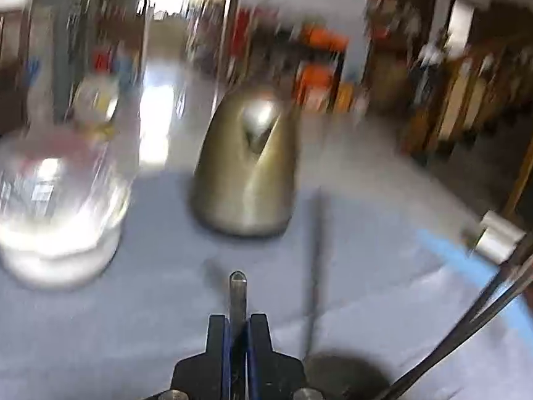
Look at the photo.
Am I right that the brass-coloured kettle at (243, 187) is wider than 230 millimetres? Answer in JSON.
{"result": false}

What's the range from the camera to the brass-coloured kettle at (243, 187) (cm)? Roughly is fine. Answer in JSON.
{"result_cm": 50}

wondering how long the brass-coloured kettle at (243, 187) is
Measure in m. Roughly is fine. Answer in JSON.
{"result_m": 0.20}

